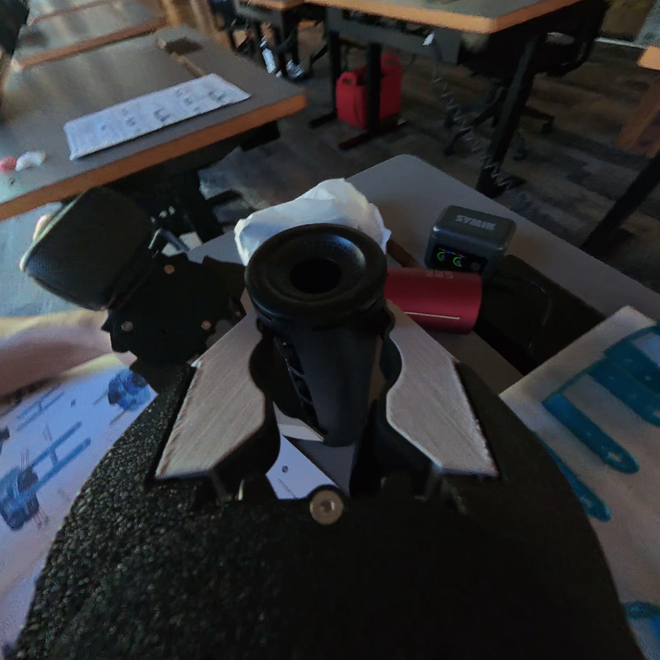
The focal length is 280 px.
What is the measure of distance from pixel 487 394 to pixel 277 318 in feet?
0.230

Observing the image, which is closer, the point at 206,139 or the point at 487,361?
the point at 487,361

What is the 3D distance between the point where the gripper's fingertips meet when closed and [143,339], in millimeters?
116

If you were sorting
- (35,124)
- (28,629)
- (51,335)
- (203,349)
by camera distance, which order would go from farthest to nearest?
(35,124) > (51,335) > (203,349) > (28,629)

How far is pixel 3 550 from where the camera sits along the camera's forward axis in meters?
0.218

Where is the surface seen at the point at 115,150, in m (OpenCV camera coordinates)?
(-0.482, -0.404, 0.622)

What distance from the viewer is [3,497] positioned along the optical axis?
232 mm

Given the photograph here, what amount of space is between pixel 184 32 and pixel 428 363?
6.064 feet

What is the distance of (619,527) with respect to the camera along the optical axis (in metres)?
0.190

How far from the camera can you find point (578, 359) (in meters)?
0.255

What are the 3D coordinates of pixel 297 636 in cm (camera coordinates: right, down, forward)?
(-0.4, 4.2, 3.8)

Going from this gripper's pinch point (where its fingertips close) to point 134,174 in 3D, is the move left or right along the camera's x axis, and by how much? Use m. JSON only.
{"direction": "left", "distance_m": 0.445}

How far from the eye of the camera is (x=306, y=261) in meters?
0.113

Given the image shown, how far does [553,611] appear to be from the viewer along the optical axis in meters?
0.040

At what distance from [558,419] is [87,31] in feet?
8.460

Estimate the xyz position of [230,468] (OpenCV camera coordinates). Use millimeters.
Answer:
(-23, 32, 64)

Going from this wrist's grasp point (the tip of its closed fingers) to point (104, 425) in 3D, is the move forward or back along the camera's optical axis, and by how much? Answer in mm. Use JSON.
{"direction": "forward", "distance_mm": 105}

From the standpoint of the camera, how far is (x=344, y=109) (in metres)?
2.141

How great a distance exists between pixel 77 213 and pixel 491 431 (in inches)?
5.79

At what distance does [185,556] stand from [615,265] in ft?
5.722

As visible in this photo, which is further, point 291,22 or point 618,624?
point 291,22

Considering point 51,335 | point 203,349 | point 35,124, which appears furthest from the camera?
point 35,124

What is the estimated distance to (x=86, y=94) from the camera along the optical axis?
0.871m

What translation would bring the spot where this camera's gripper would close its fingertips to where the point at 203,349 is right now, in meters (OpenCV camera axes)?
(-0.084, 0.028, 0.033)

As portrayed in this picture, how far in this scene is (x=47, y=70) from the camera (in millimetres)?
1103

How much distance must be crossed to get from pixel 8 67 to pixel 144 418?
85.77 inches

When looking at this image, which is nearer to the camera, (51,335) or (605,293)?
(51,335)
